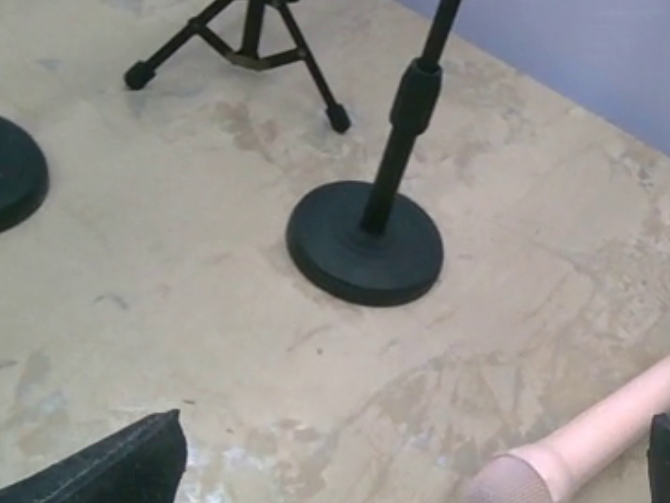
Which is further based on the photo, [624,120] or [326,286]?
[624,120]

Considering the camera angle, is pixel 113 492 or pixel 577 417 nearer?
pixel 113 492

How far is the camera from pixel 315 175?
1.981 ft

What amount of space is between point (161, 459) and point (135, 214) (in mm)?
416

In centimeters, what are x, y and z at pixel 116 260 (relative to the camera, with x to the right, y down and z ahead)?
(-13.0, 0.7, 50.9)

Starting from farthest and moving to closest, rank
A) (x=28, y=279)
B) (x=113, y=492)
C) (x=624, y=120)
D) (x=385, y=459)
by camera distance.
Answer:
(x=624, y=120)
(x=28, y=279)
(x=385, y=459)
(x=113, y=492)

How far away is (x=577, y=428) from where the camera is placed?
44.0 cm

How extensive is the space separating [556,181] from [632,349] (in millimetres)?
181

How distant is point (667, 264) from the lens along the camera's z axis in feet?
2.050

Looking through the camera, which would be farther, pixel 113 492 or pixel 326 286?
pixel 326 286

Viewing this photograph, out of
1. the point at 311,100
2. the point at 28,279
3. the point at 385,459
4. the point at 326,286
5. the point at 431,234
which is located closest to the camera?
the point at 385,459

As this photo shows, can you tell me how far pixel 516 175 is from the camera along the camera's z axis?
2.168 ft

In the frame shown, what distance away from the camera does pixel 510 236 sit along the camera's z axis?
0.604m

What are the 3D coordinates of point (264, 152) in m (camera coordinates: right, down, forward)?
(-0.050, -0.073, 0.612)

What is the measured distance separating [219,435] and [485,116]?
0.407m

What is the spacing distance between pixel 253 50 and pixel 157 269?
0.741ft

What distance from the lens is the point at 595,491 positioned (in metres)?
0.454

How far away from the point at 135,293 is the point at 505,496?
0.812ft

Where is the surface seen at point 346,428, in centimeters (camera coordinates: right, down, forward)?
(0.8, 10.2, 45.3)

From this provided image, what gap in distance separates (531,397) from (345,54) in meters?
0.378

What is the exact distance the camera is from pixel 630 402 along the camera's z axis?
46.8 cm

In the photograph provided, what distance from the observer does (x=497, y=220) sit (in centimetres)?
61.5

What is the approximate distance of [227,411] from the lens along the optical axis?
447 mm
